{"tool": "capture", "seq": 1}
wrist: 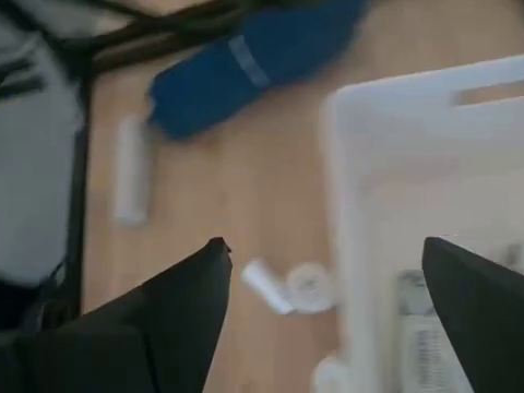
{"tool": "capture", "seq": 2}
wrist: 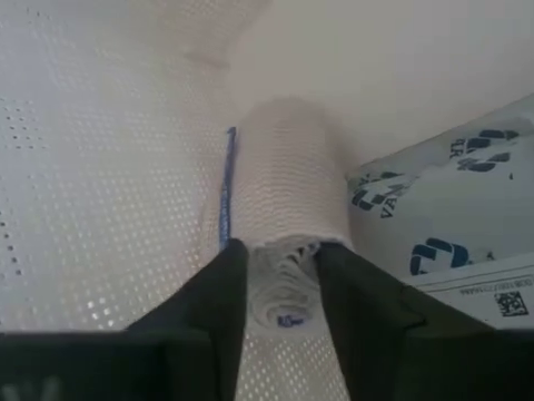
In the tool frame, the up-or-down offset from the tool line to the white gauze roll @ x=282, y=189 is 2.0 centimetres up.
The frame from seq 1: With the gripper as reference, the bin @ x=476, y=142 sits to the right.
